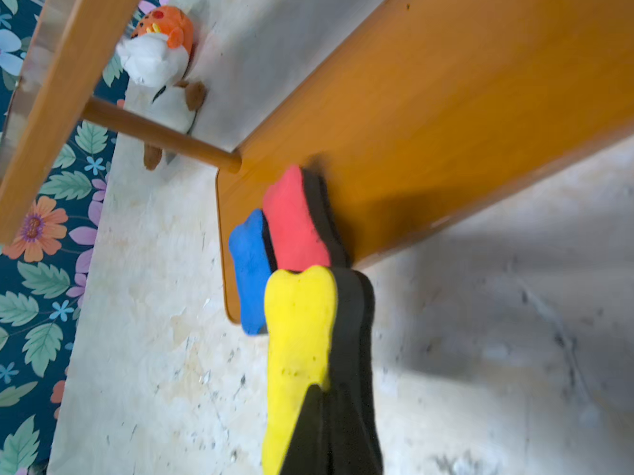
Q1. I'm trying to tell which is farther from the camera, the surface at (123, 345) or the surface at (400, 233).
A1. The surface at (123, 345) is the more distant one.

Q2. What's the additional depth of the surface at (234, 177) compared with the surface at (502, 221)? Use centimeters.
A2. 13.0cm.

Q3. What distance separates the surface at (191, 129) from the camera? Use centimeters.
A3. Close to 36.4cm.

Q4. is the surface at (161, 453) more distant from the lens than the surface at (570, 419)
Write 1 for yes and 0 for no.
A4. 1

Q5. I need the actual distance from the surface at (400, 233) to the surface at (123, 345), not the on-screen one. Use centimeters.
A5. That's roughly 37.0cm.

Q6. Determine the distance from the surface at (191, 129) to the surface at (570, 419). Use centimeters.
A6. The distance is about 38.6cm.

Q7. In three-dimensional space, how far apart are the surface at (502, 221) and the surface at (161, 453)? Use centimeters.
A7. It comes to 31.9cm.

